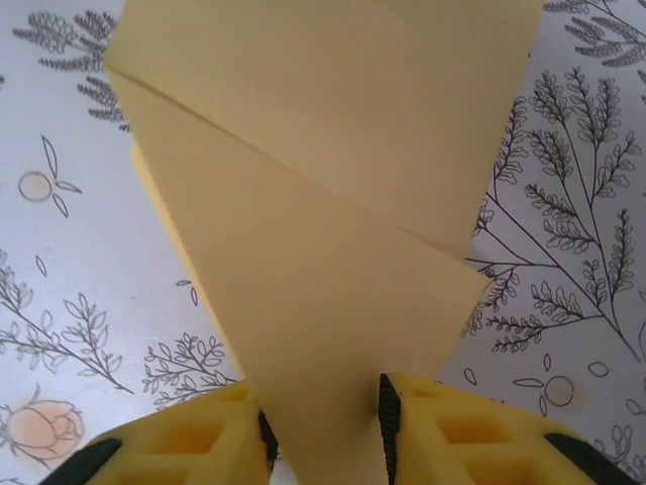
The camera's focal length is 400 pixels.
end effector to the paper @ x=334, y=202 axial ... 3.3 centimeters
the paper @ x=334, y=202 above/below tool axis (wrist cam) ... Up 3.6 centimeters
